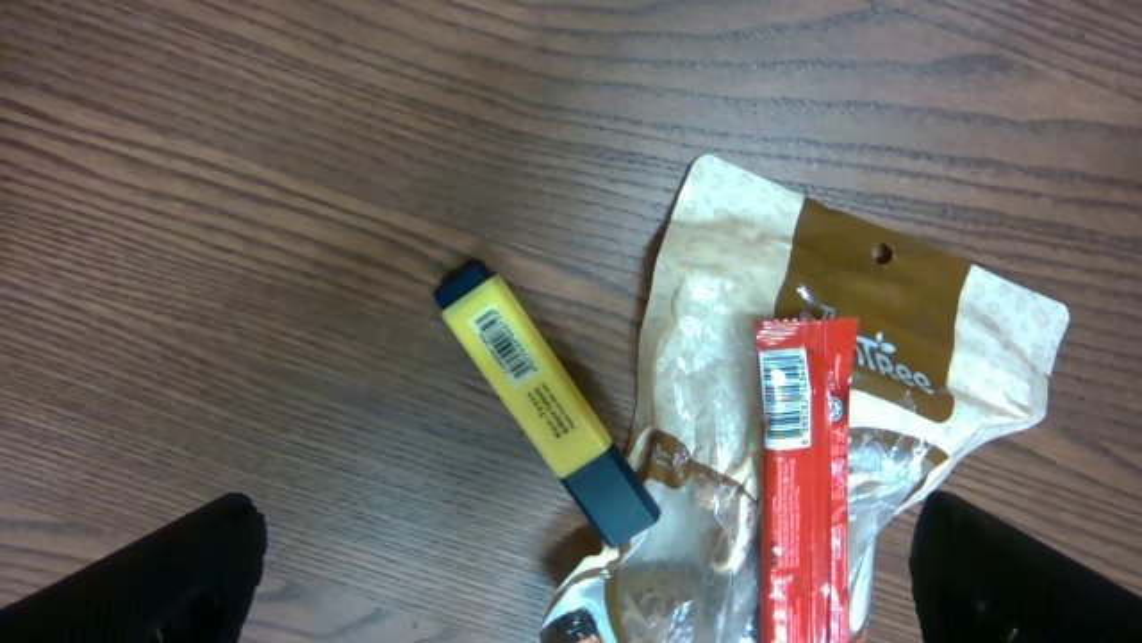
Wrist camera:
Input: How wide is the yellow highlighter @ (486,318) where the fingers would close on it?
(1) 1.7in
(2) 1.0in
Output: 2
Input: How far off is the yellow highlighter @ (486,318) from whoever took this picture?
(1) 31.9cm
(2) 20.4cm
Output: 2
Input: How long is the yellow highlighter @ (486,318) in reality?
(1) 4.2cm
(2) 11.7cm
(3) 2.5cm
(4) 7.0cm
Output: 2
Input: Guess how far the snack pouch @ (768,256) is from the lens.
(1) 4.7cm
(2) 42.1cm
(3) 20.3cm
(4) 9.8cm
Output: 3
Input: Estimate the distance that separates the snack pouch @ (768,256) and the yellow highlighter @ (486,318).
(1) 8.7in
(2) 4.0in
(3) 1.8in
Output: 2
